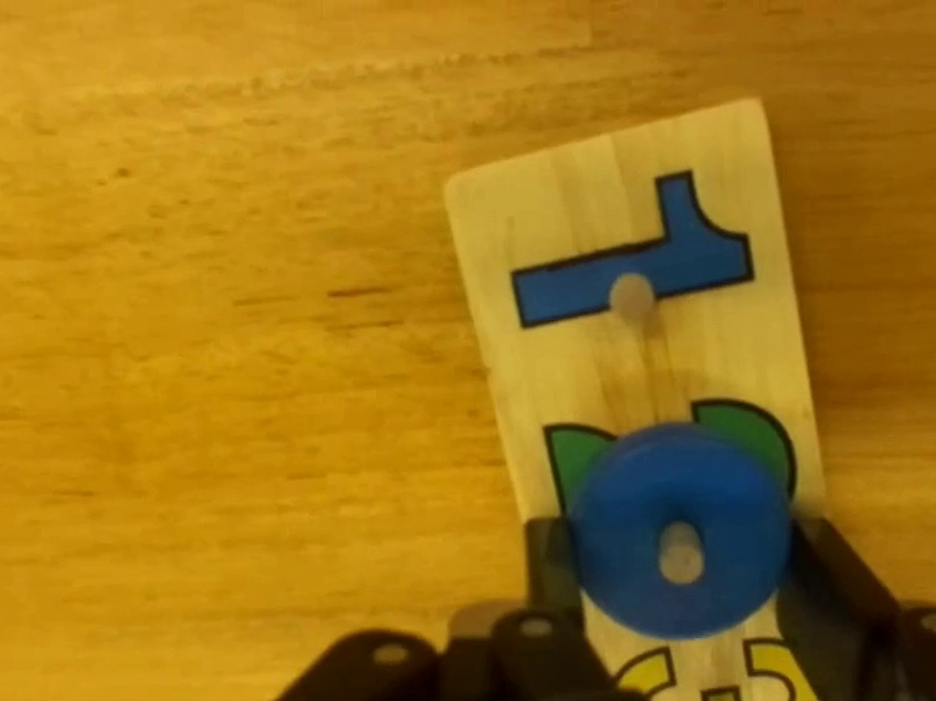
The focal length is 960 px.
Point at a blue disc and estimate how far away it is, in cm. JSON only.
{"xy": [670, 476], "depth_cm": 15.5}
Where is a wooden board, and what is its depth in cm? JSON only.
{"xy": [584, 205], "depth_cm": 16.3}
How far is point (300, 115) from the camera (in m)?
0.170
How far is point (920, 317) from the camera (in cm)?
16.7
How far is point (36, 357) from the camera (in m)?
0.188
